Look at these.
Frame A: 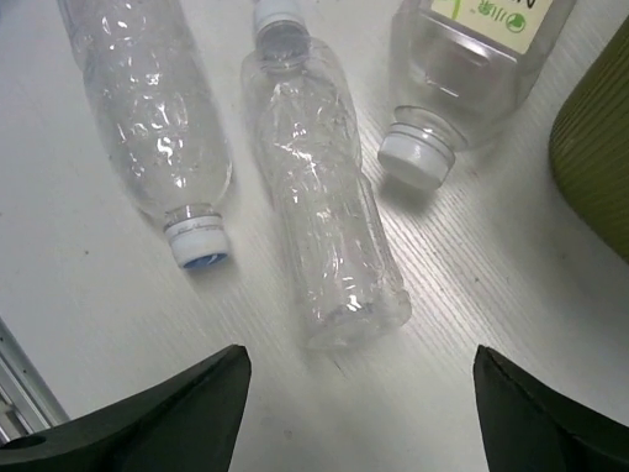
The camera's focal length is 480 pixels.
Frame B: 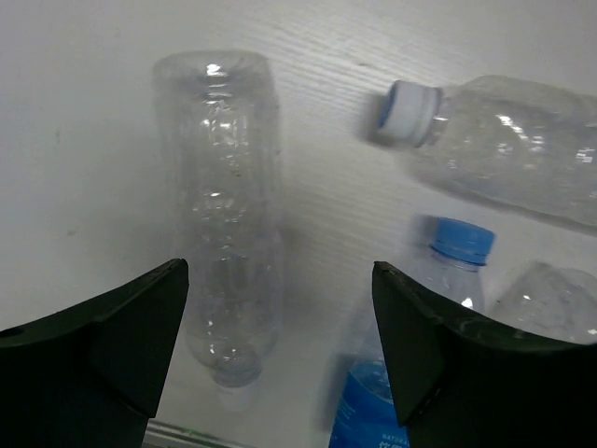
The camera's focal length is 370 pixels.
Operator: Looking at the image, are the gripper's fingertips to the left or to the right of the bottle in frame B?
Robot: left
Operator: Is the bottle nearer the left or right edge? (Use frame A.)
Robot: left
